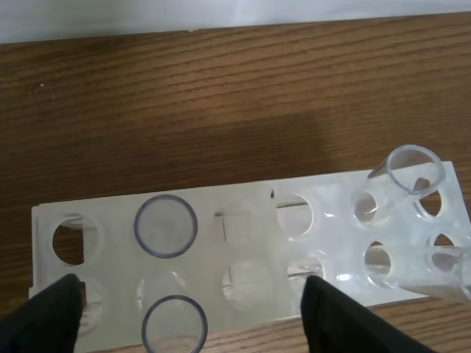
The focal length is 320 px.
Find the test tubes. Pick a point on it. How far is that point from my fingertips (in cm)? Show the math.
Where the fingertips would meet: pixel (190, 294), depth ≈ 9.6 cm
Test tubes: pixel (167, 225), depth ≈ 12.2 cm
Ahead = object depth − fingertip depth = 12.2 − 9.6 = 2.6 cm
Right of the fingertips ≈ -0.9 cm
Down from the fingertips ≈ -1.7 cm
Total distance = √(ahead² + right² + down²) = √(2.6² + (-0.9)² + (-1.7)²) = 3.2 cm
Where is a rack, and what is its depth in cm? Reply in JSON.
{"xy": [250, 230], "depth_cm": 12.5}
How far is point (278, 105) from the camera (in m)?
0.24
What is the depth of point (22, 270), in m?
0.20
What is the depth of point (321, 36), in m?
0.26
